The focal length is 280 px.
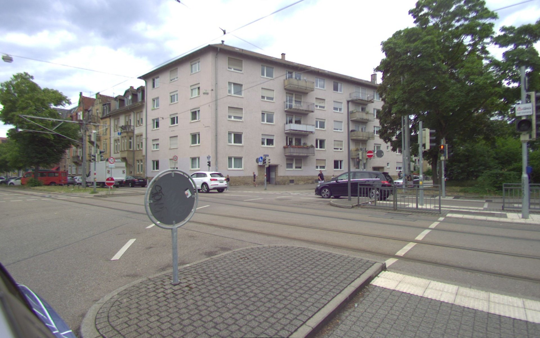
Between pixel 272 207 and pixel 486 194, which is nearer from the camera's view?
pixel 272 207

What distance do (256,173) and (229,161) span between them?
3751 millimetres

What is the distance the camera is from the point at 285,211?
36.0 feet

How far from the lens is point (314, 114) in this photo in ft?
131

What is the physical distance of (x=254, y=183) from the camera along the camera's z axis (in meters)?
32.5

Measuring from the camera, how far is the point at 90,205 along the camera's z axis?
14373 millimetres

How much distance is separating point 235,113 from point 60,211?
2384 centimetres

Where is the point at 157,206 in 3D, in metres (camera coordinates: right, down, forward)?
(-5.26, 1.79, 13.61)

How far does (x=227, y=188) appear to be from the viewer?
21771mm

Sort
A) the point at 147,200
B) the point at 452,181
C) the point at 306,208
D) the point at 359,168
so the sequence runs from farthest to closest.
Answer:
the point at 359,168
the point at 452,181
the point at 147,200
the point at 306,208

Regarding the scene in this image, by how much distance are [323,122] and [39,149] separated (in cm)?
3635

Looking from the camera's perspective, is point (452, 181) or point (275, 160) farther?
point (275, 160)

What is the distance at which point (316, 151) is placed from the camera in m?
40.0

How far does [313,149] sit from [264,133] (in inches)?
284

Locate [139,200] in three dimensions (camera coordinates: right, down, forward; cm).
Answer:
(-771, 189, 1713)

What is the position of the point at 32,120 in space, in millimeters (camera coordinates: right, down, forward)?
(-22897, -4509, 27573)

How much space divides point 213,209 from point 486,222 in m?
9.26

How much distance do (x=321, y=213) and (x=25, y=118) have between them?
34578mm

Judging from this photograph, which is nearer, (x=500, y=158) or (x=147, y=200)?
(x=147, y=200)

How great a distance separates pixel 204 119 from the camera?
32728mm

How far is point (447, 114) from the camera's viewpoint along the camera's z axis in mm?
17709

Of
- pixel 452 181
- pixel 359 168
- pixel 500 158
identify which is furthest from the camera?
pixel 359 168

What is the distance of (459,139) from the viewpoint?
24466 millimetres
